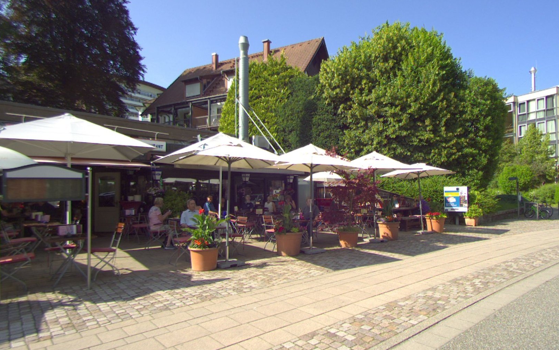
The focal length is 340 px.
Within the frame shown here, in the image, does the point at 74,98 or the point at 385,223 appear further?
the point at 74,98

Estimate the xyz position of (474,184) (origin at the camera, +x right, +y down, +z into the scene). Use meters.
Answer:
(9.17, 0.41, 15.79)

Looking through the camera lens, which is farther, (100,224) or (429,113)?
(429,113)

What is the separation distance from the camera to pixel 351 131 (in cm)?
1846

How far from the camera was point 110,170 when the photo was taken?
1299cm

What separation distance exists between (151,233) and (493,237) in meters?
9.80

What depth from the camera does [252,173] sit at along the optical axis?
13829 mm

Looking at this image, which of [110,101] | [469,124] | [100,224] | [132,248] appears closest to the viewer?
[132,248]

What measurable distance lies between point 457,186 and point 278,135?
33.0 ft

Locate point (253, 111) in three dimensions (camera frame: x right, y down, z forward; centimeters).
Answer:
(-134, -320, 1824)

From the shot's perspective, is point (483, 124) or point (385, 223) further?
point (483, 124)

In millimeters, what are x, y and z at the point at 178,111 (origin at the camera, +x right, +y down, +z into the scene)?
(-9975, -5991, 34776)

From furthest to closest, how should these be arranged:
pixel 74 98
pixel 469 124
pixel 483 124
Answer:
1. pixel 74 98
2. pixel 469 124
3. pixel 483 124

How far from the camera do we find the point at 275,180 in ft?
49.0

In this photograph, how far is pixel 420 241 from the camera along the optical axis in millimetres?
9593

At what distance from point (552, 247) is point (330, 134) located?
1196cm

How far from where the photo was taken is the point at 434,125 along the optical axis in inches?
641

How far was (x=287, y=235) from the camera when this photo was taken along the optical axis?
7.73 metres

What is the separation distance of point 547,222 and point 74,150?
61.3 ft

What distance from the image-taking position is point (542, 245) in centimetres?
850

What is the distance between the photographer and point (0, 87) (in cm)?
3199

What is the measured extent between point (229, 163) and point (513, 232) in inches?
390

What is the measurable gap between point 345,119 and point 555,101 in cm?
3727
